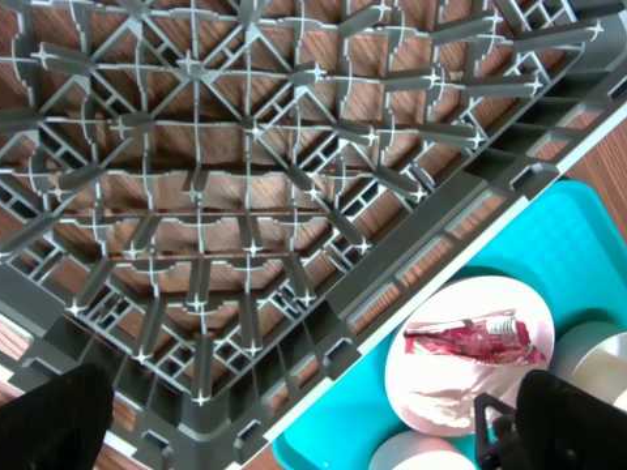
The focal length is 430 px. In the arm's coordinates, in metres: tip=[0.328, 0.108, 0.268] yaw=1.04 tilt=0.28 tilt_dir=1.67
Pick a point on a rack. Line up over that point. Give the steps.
Rack: at (224, 170)
Where the gripper would land: (240, 182)
Error right in the picture ≈ -0.012 m
Error up in the picture ≈ 0.011 m
Picture right, in the arm's axes = (cos(yaw), sin(yaw)) = (cos(1.04), sin(1.04)) = (0.506, 0.862)
Picture up, in the arm's axes = (-sin(yaw), cos(yaw)) = (-0.862, 0.506)
Move = error right · picture right + error up · picture up = -0.012 · (0.506, 0.862) + 0.011 · (-0.862, 0.506) = (-0.016, -0.005) m
New position = tip + move = (0.328, 0.108) + (-0.016, -0.005) = (0.312, 0.103) m
Length of the move = √((-0.016)² + (-0.005)²) = 0.017 m
Lined up before moving (within 0.02 m)? 0.017 < 0.02, so yes
